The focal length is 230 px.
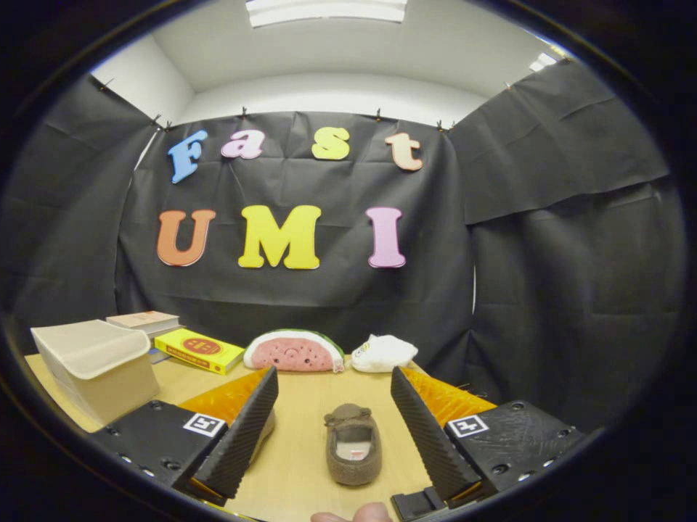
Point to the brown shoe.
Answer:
(353, 444)

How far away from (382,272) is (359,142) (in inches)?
31.07

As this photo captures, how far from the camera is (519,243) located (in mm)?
729

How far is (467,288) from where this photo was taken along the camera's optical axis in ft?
3.26

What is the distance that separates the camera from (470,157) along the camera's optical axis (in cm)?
98.6

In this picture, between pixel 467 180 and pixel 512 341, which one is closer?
pixel 512 341

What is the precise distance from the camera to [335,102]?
113.2cm

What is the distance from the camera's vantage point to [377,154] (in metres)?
1.09

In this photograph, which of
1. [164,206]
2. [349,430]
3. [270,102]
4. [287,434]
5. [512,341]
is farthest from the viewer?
[270,102]

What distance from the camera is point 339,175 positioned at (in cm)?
105.9

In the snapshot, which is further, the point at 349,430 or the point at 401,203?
the point at 401,203

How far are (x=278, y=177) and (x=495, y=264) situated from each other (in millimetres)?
1084

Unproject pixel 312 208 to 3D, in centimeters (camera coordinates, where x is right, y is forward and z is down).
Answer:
(-16.0, 102.0, -27.1)

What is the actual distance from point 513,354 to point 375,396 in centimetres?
60.0

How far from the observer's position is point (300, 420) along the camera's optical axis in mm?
357

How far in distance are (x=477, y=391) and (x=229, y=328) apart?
1.18 metres

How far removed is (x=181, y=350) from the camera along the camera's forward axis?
1.657ft

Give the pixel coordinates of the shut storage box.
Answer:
(96, 367)

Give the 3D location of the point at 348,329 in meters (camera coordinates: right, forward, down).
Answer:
(0.002, 0.969, 0.338)
